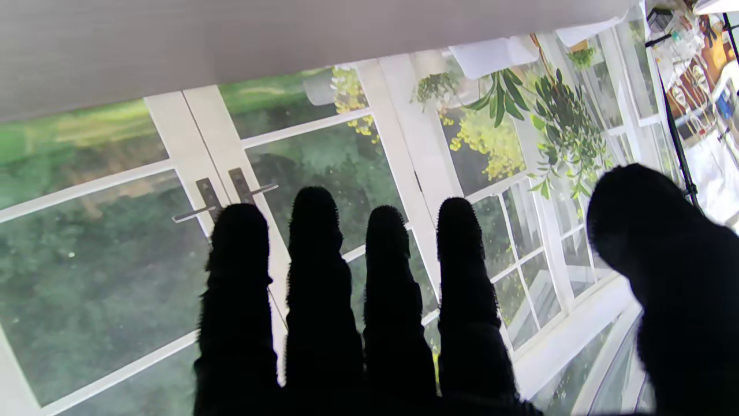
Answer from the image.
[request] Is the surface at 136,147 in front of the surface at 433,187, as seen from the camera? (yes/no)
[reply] Yes.
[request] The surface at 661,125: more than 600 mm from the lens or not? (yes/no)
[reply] Yes.
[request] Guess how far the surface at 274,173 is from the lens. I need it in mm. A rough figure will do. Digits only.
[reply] 448
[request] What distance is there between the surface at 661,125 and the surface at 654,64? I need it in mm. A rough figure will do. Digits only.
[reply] 196
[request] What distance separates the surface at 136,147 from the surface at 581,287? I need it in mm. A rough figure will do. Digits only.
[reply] 963
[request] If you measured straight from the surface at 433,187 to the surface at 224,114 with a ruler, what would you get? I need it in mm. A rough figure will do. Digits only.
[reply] 354
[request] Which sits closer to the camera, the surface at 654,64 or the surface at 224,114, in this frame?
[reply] surface at 224,114
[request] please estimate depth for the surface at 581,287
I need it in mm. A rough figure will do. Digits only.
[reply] 809
